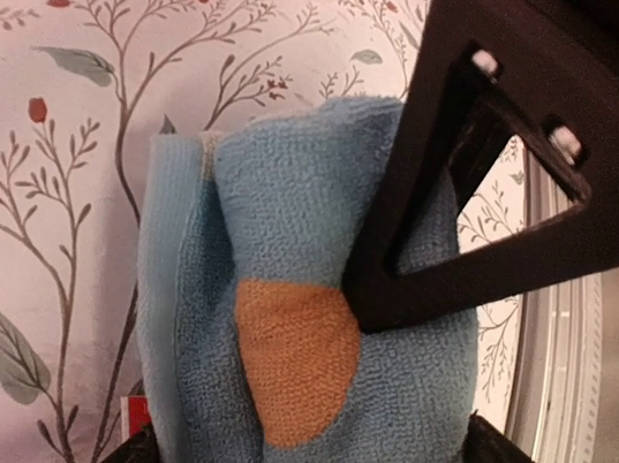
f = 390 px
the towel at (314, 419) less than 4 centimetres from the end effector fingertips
yes
